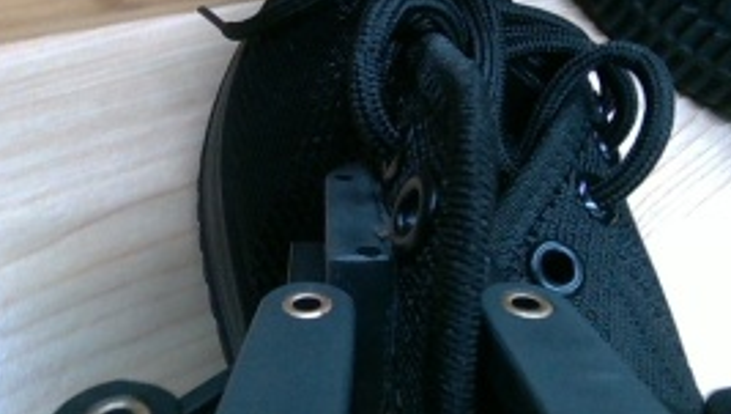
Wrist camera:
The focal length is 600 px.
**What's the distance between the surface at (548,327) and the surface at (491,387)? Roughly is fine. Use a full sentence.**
The surface at (548,327) and the surface at (491,387) sit about 1cm from each other.

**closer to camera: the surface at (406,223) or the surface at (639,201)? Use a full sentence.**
Between the surface at (406,223) and the surface at (639,201), the one that comes first in depth is the surface at (406,223).

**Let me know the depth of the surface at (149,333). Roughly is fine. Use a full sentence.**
The estimated depth of the surface at (149,333) from the camera is 16cm.

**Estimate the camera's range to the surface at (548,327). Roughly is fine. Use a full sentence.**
Relative to the camera, the surface at (548,327) sits at a depth of 7cm.

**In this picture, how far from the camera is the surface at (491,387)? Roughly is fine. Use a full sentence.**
The distance from the camera to the surface at (491,387) is 7cm.

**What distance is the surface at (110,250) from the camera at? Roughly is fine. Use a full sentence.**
Looking through the camera, the surface at (110,250) is about 17cm away.

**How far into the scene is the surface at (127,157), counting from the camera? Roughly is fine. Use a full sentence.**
The depth of the surface at (127,157) is 18cm.

